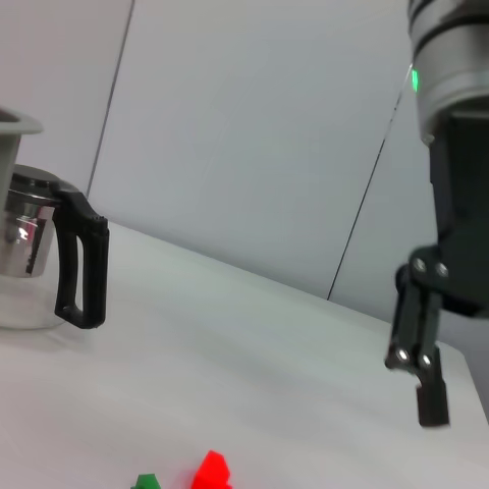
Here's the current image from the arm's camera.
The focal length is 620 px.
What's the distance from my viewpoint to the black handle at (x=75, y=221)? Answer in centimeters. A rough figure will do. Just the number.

48

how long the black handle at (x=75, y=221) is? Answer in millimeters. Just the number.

107

